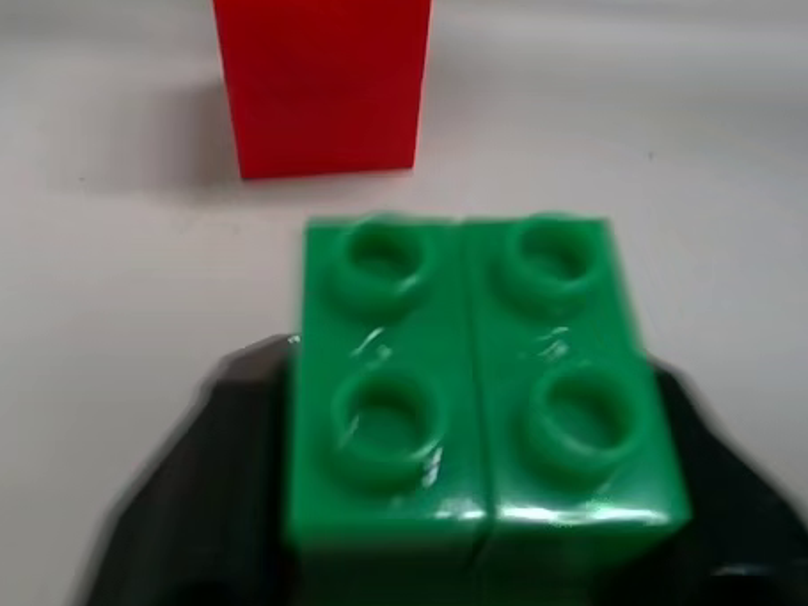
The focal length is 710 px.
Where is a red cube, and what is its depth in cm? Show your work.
Position in the image: (320, 29)
Endpoints: (219, 36), (427, 36)
Size in the image = 427 - 219 = 208 px
Actual size ≈ 3.0 cm
Depth = focal length × actual size / size in the image = 710 × 3.0 / 208 = 10.2 cm
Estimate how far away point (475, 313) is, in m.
0.071
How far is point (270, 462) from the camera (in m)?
0.071
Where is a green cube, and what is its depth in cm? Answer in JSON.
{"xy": [483, 390], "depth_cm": 6.7}
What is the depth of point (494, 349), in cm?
6.9
